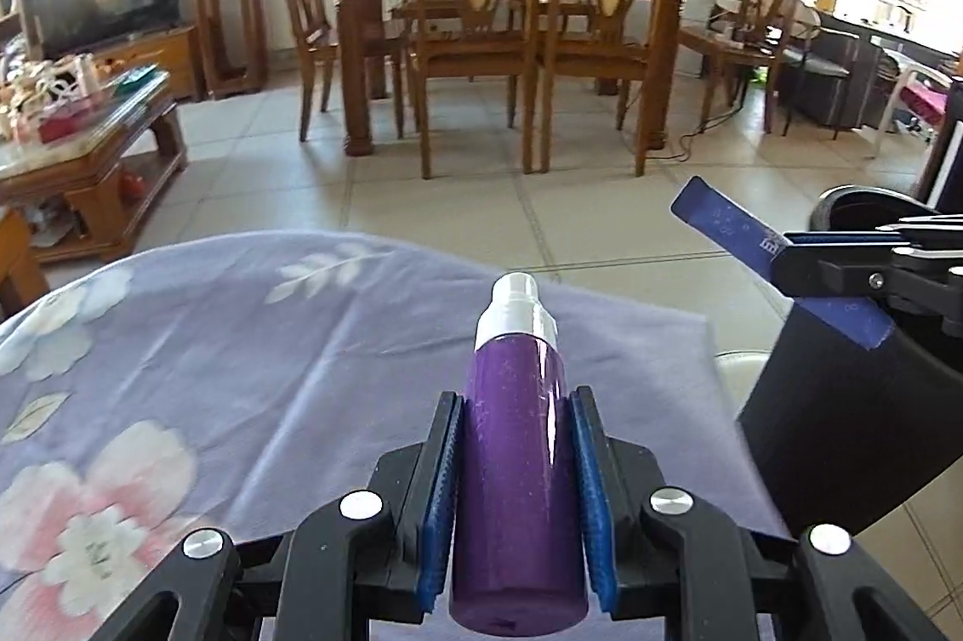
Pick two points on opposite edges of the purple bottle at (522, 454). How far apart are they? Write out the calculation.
Physical size: about 2.1 cm
Edges: (462, 458), (573, 452)
Apparent size = sqrt((573 - 462)^2 + (458 - 452)^2) = 111 px
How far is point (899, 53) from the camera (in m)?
2.499
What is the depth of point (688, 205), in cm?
18.6
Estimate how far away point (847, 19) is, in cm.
241.9
